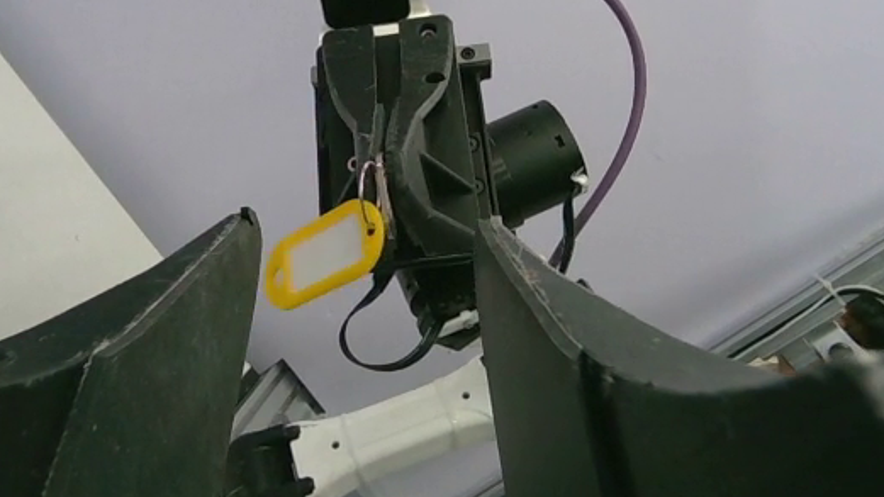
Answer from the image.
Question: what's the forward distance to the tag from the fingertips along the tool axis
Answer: 0.7 centimetres

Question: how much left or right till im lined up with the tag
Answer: Left by 1.0 centimetres

